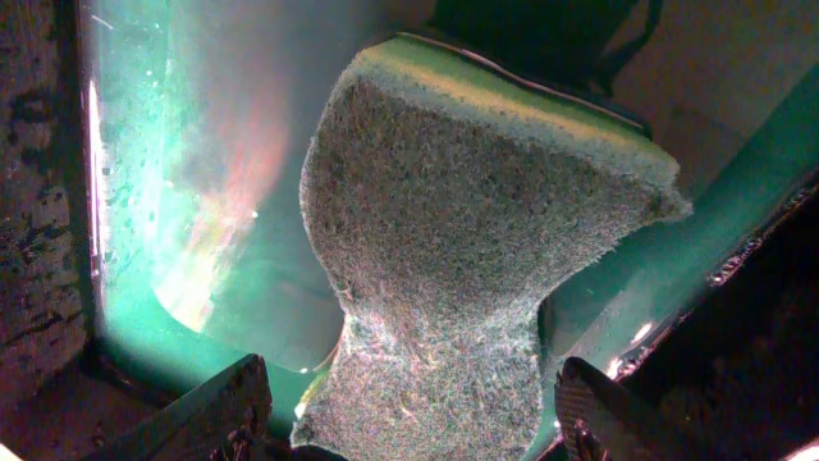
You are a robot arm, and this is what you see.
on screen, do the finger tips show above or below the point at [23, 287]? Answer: Below.
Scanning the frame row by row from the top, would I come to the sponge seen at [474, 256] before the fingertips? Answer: Yes.
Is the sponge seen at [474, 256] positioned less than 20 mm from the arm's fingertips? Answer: No.
